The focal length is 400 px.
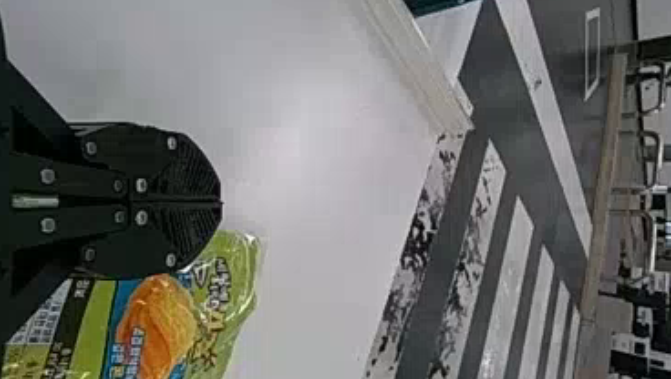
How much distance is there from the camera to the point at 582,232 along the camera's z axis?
16.470ft

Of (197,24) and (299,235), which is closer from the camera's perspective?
(197,24)

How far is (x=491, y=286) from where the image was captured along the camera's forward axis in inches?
105.62

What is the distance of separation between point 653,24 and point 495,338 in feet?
25.338

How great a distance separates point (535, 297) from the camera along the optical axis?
11.402ft

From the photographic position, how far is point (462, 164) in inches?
90.10

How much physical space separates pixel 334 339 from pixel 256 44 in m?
0.264

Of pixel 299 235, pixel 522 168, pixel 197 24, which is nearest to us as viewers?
pixel 197 24

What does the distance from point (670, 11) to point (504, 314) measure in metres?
7.487

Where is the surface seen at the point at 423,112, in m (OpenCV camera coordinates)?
(0.107, -0.094, 0.480)

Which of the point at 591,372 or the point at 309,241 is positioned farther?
the point at 591,372

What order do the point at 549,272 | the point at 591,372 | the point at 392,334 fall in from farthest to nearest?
the point at 591,372 → the point at 549,272 → the point at 392,334

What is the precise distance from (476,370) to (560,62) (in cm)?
314.4

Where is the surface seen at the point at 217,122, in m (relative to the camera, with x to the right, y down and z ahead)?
(-0.081, -0.046, 0.276)

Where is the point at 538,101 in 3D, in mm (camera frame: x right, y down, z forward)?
(1767, -769, 3410)

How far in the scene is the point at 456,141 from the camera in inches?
87.69

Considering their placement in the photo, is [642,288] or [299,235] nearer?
[299,235]

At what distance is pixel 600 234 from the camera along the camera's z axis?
18.173ft

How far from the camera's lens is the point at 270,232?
1.021 feet

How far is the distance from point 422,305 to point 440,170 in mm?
704

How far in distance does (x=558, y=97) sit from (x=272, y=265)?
4.365 meters

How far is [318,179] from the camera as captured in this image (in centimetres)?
35.0

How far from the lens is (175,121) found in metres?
0.254
